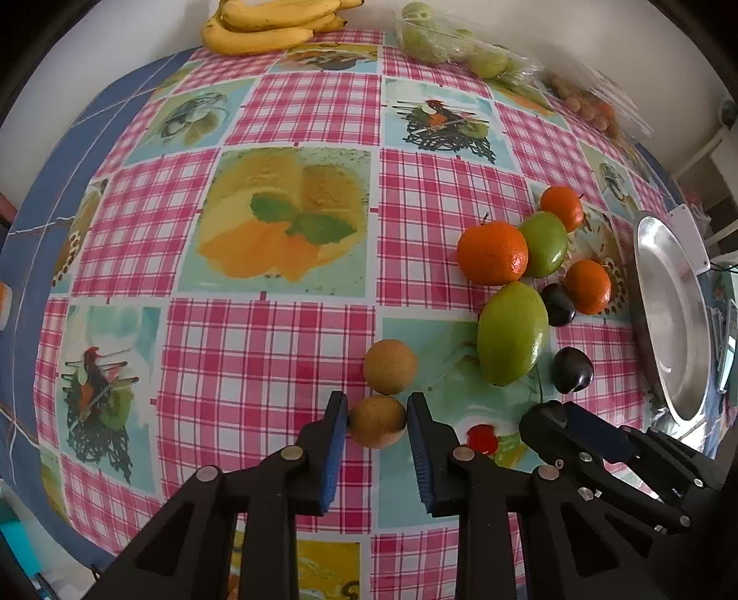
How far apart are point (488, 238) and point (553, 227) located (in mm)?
57

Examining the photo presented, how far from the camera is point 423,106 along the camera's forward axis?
0.647ft

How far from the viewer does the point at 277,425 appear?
0.13m

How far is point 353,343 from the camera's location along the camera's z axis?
0.14 m

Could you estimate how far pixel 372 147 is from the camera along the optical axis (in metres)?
0.18

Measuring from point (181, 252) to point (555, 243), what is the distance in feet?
0.75

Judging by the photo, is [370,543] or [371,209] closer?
[370,543]

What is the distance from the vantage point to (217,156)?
0.528ft

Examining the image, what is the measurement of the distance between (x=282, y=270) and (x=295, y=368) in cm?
5.4

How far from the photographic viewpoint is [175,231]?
14.5 centimetres

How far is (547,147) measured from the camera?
210 mm

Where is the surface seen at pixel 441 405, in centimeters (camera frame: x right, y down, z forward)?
(3.5, 4.2, 14.1)

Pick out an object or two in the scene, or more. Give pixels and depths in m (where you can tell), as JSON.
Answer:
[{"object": "table", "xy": [68, 152]}, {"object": "small brown fruit", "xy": [377, 420], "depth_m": 0.114}, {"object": "plain white wall", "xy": [139, 55]}]

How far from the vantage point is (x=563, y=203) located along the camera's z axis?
0.15 meters

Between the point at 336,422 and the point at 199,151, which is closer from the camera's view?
the point at 336,422

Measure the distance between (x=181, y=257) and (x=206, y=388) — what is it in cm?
8.2

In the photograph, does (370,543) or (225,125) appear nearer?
(370,543)

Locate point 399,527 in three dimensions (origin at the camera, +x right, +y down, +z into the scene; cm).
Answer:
(1.3, 10.6, 12.1)
